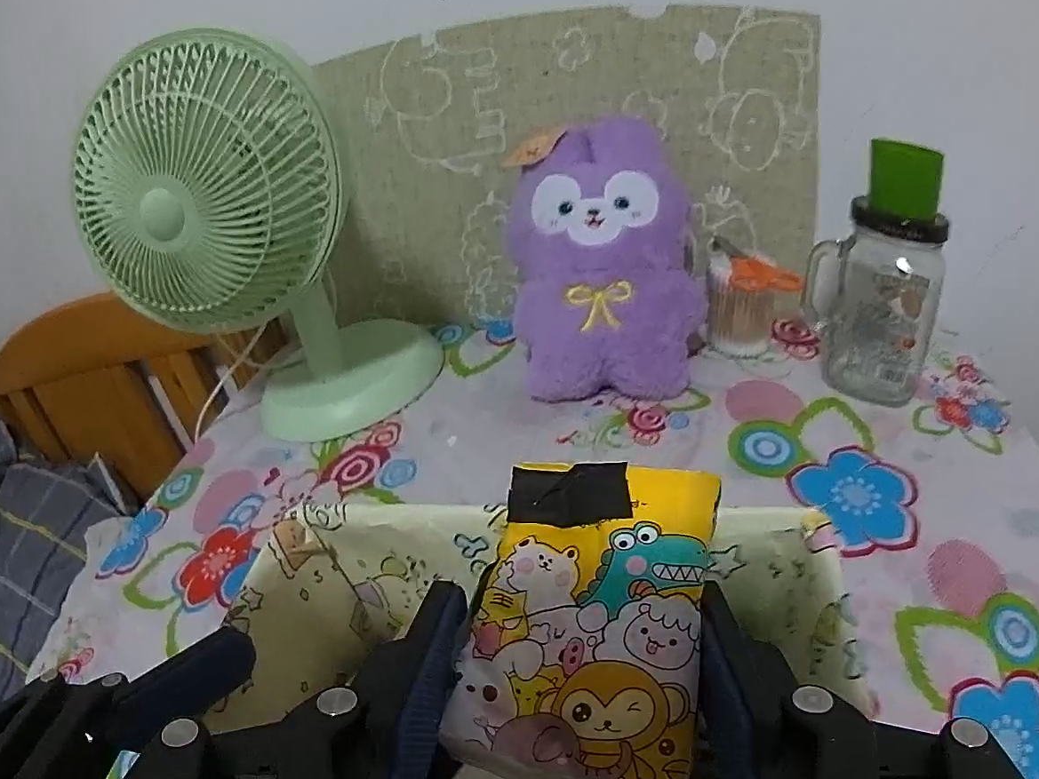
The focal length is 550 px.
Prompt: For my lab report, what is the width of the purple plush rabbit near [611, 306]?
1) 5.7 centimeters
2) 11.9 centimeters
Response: 2) 11.9 centimeters

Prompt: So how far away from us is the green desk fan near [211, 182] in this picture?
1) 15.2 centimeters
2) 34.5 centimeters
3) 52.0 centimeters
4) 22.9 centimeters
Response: 4) 22.9 centimeters

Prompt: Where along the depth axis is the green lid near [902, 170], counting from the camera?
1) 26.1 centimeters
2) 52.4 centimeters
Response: 1) 26.1 centimeters

